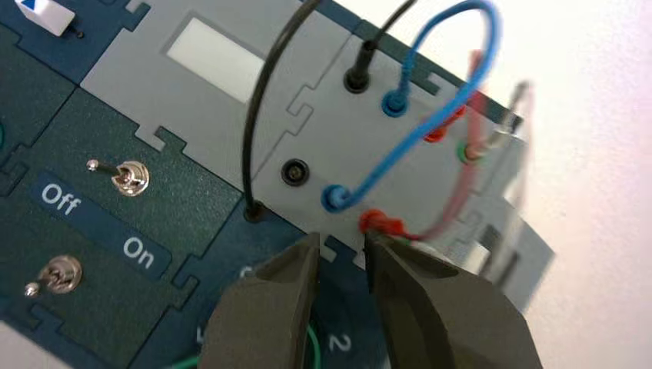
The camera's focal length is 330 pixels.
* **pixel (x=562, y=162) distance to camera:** 25.6 cm.
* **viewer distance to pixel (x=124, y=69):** 16.2 cm.
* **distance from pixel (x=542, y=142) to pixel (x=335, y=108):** 19.1 cm.
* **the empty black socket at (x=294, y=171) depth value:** 15.9 cm.
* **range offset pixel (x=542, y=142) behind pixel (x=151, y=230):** 10.3 cm.
